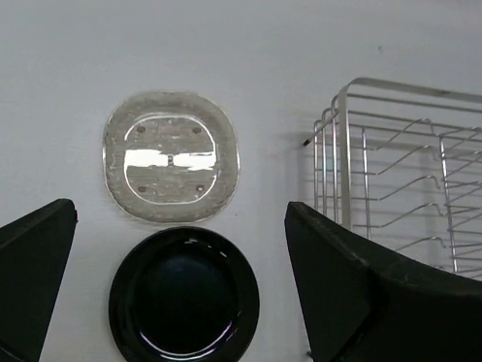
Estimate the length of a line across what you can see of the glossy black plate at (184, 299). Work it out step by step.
Physical span ≈ 14.9 cm
Opposite edges: (109, 306), (258, 306)
Span in the image = 258 - 109 = 149 px
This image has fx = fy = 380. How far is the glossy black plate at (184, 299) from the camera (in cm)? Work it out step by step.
Depth = focal length × physical span / span in the image = 380 × 14.9 / 149 = 38.0 cm
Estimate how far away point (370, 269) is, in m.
0.081
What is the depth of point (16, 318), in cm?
10.4
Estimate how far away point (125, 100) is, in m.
0.422
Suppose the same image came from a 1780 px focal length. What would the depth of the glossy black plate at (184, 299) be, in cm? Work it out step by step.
Depth = focal length × physical span / span in the image = 1780 × 14.9 / 149 = 178.0 cm
